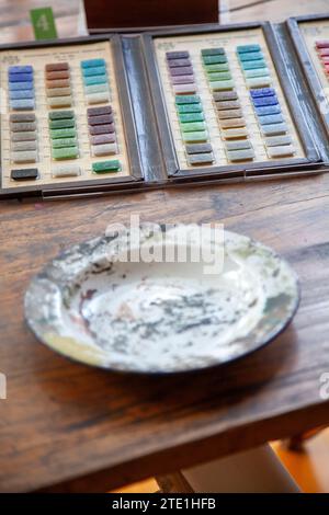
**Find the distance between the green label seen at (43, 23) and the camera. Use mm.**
1326 millimetres

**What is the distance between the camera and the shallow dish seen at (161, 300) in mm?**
1028 millimetres

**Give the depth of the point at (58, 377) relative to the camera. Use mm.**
983 millimetres

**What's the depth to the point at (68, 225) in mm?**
1138 millimetres

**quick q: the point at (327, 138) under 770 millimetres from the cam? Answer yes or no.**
no

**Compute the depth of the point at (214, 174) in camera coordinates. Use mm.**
1183 millimetres

